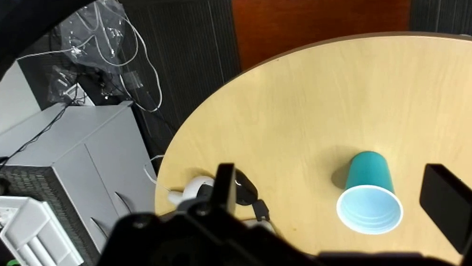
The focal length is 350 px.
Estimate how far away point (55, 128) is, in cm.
146.6
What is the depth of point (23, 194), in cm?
122.9
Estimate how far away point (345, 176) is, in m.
0.65
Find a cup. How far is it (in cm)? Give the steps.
Location: (370, 174)
Edge pixels: (352, 160), (378, 233)
Apparent size = √((378 − 352)² + (233 − 160)²) = 77 px
Real size ≈ 12.6 cm
Depth = focal length × real size / apparent size = 350 × 12.6 / 77 = 57.3 cm
